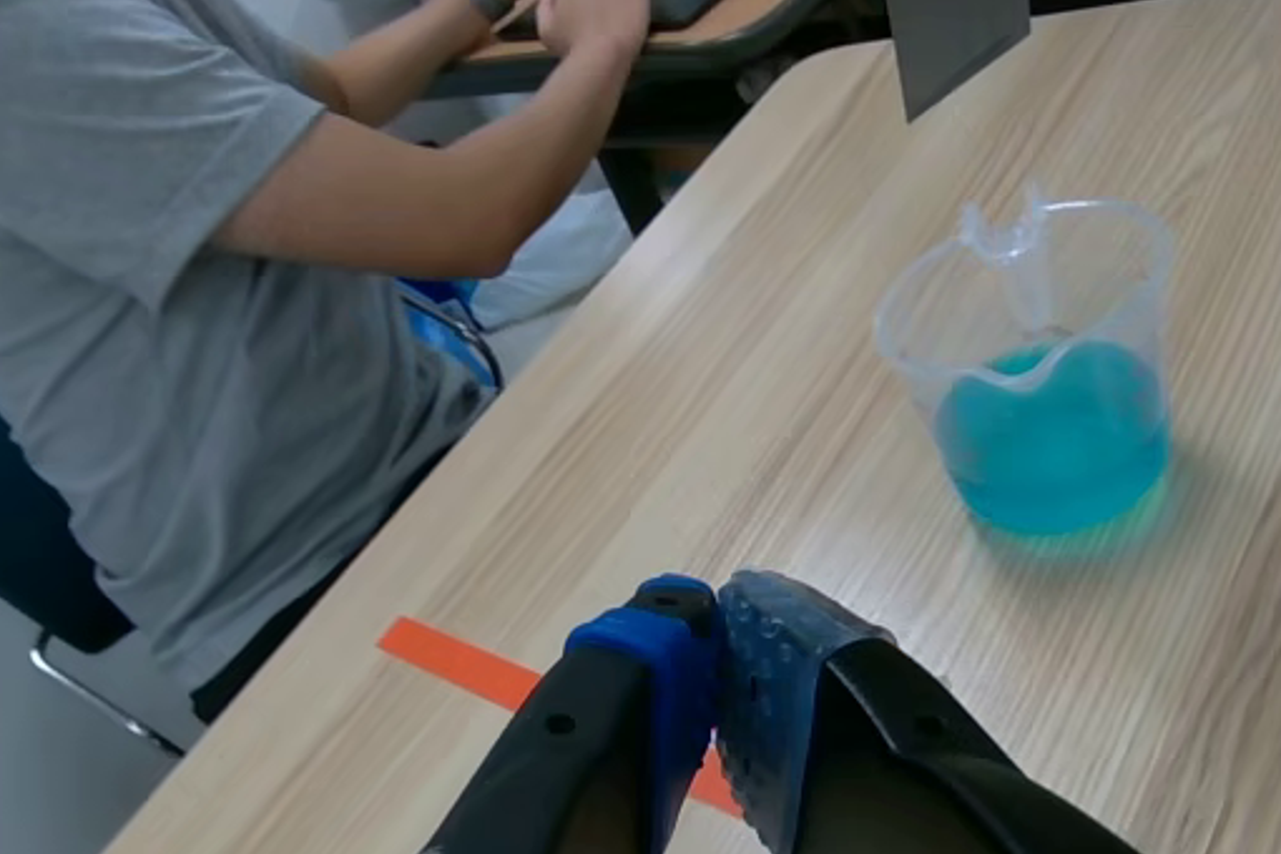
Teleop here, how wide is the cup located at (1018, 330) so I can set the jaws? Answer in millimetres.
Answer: roughly 83 millimetres
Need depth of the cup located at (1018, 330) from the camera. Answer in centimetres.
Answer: roughly 37.7 centimetres
